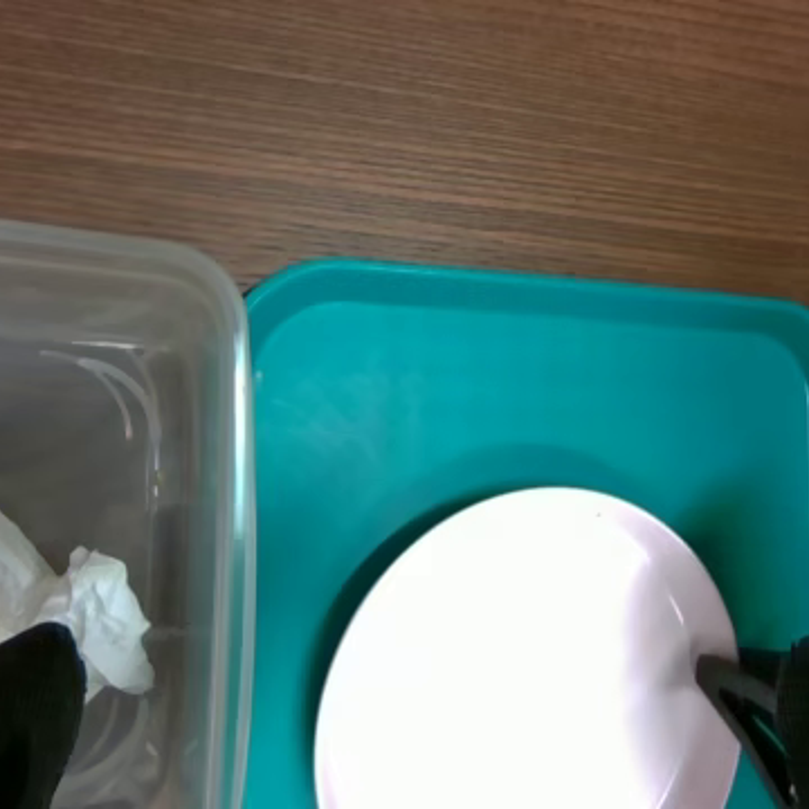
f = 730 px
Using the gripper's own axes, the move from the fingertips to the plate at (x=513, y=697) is one inch to the right, seven inches down and six inches forward.
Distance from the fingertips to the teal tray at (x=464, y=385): eight inches.
